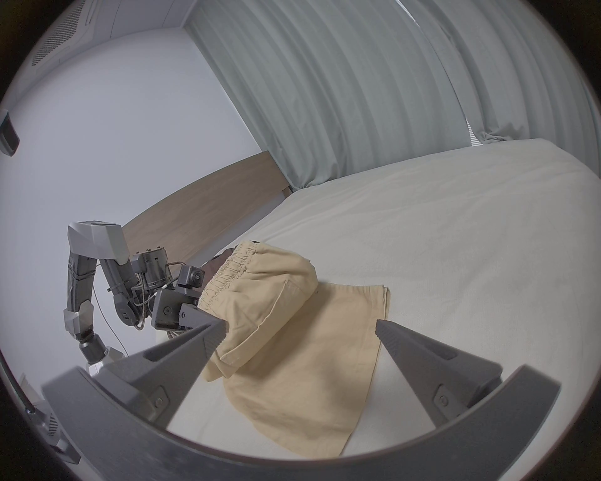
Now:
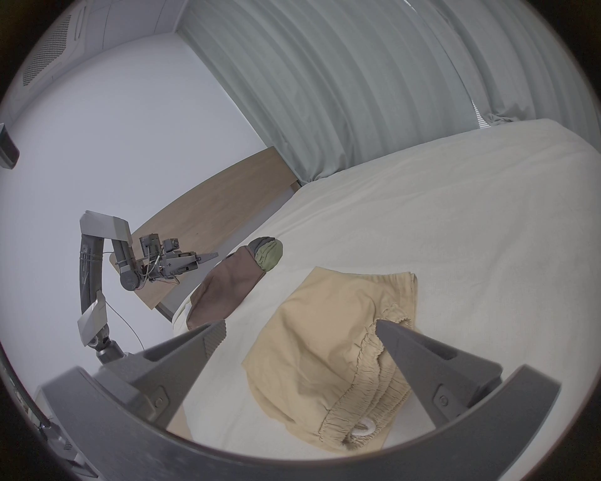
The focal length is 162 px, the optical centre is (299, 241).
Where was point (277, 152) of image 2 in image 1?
[271, 157]
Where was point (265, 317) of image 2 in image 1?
hidden
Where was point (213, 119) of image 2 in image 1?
[211, 119]
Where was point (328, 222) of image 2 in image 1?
[313, 230]
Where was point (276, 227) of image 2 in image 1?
[263, 232]
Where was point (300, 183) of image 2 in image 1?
[292, 189]
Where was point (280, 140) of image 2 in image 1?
[275, 145]
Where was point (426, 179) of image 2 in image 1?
[412, 194]
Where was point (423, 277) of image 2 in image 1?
[396, 291]
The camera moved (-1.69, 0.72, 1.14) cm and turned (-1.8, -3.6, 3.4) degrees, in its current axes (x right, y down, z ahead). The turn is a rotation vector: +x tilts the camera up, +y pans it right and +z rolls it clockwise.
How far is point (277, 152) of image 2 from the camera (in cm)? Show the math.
In image 1: (271, 157)
Lens distortion: too large to triangulate
Depth by eye: about 136.1 cm
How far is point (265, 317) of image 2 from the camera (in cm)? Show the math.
In image 1: hidden, so can't triangulate
Depth by eye: about 35.5 cm
